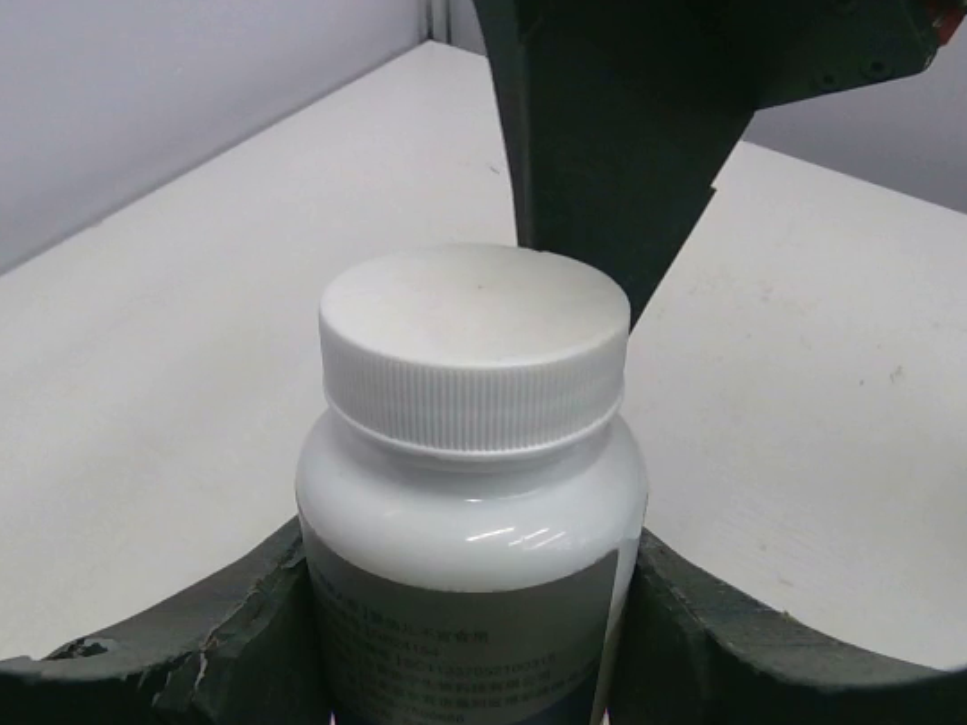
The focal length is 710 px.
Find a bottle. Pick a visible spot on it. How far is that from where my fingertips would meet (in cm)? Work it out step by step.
Where the fingertips would meet: at (472, 520), depth ≈ 14.9 cm
Bottle: at (473, 473), depth ≈ 7.9 cm
Ahead = object depth - fingertip depth = 7.9 - 14.9 = -7.0 cm
Right of the fingertips ≈ 0.0 cm
Down from the fingertips ≈ -1.4 cm
Distance = √(ahead² + right² + down²) = √((-7.0)² + 0.0² + (-1.4)²) = 7.1 cm
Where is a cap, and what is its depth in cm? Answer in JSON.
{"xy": [464, 351], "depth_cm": 7.5}
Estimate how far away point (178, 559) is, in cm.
35.1
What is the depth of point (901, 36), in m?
0.120
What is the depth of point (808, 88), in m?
0.140
